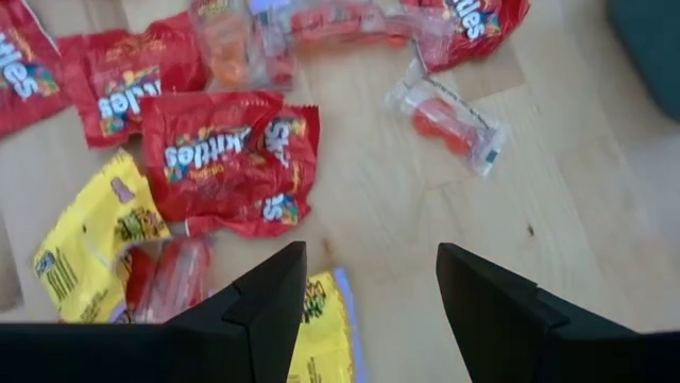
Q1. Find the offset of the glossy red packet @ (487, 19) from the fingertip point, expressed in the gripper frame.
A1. 8.1cm right, then 8.3cm up, then 14.3cm forward

